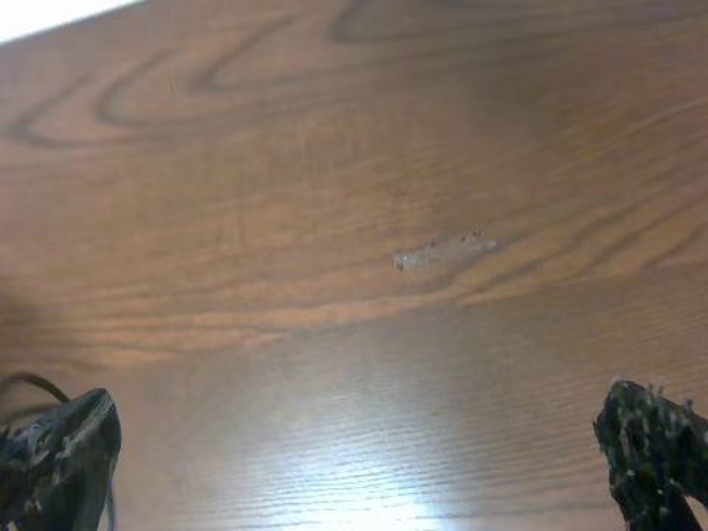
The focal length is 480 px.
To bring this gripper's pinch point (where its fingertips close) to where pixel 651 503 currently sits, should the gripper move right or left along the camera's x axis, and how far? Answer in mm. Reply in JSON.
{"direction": "right", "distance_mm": 52}

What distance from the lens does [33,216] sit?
457mm

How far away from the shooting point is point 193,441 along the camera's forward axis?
0.409 meters

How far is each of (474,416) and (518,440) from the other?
0.037 metres

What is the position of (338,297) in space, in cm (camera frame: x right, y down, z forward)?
(-1.3, 2.6, 40.2)

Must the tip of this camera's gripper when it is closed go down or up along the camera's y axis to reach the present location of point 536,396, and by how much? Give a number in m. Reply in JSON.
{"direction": "down", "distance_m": 0.066}

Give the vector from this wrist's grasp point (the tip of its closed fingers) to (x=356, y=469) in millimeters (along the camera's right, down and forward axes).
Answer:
(3, 130, 291)

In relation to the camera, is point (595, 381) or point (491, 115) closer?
point (595, 381)

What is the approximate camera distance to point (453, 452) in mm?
375

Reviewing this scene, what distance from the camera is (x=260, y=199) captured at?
422 millimetres

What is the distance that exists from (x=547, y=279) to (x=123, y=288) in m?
0.368

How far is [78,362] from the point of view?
43.3 centimetres

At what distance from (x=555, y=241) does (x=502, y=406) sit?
136 millimetres

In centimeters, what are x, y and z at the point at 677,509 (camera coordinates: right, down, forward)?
(5.5, 4.1, 8.1)

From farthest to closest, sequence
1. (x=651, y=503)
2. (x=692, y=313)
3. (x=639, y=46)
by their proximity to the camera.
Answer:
(x=639, y=46) → (x=692, y=313) → (x=651, y=503)

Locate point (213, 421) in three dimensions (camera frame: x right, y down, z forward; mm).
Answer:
(-121, 133, 408)

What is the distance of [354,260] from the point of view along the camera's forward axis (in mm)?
403

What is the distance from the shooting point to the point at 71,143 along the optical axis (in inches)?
18.05

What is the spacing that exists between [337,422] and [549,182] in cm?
26.0

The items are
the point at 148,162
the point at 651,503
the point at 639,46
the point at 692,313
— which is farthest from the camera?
the point at 148,162

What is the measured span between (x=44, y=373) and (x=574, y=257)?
476 mm

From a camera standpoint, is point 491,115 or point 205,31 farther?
point 205,31

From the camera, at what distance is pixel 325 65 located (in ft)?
1.396

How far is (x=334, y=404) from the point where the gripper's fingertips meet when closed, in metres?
0.310

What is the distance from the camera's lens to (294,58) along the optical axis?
1.413 feet

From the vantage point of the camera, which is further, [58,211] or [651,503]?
[58,211]

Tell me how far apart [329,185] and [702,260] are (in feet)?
0.973
